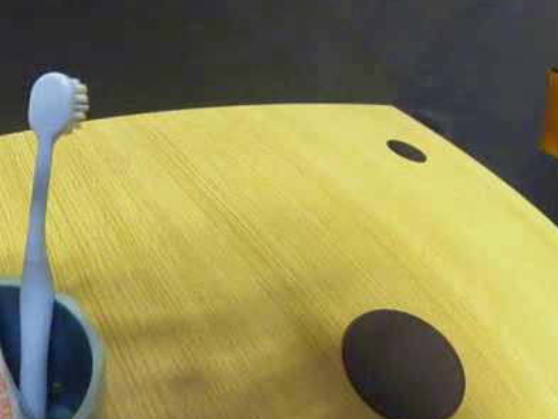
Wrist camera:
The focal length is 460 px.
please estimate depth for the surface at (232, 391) That's 243 mm.
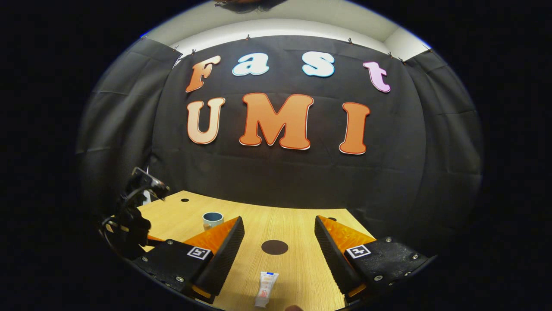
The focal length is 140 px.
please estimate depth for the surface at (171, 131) That's 692 mm.
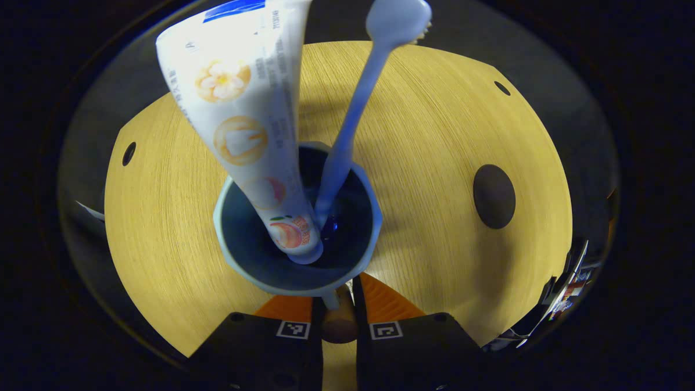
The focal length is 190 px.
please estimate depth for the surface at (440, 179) That's 194 mm.
